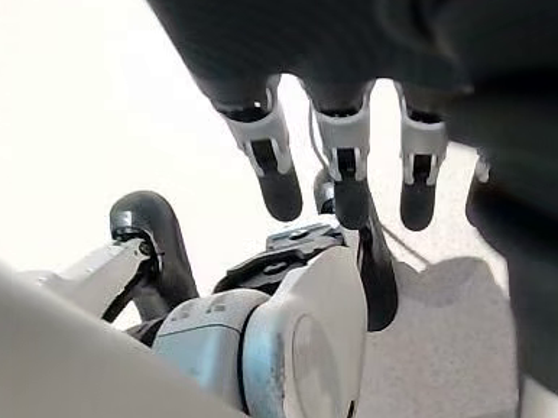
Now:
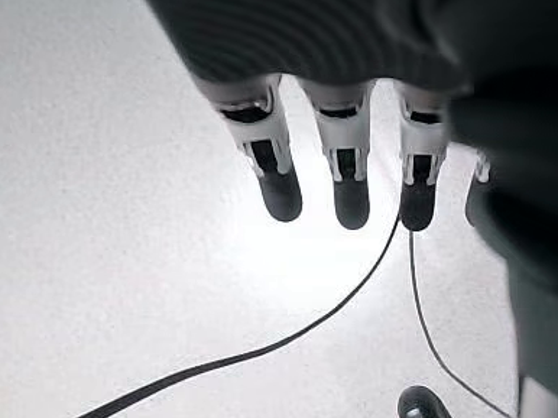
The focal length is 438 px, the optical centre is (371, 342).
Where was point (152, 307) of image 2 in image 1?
out of view
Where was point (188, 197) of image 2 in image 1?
out of view
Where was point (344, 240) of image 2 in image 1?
out of view
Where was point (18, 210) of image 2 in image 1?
out of view
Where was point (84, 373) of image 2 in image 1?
out of view
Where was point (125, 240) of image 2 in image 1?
out of view
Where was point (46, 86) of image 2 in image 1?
out of view
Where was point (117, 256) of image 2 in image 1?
out of view
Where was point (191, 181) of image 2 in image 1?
out of view
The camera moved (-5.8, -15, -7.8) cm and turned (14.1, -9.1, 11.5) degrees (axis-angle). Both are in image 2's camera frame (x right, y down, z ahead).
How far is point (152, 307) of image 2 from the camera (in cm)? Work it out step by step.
Match in image 1: out of view, so can't triangulate
Estimated depth ≈ 69.4 cm
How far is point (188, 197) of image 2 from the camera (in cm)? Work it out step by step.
Match in image 1: out of view, so can't triangulate
Estimated depth ≈ 68.2 cm
